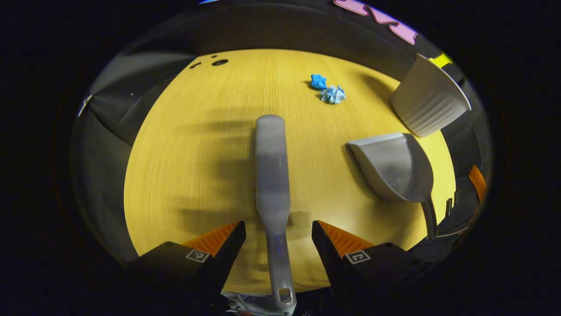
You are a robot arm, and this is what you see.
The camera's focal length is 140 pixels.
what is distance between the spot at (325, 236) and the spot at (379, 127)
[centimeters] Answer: About 29.7 cm.
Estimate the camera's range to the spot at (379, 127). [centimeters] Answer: Looks like 25.8 cm.
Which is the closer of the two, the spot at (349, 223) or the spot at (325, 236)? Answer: Going with the spot at (325, 236).
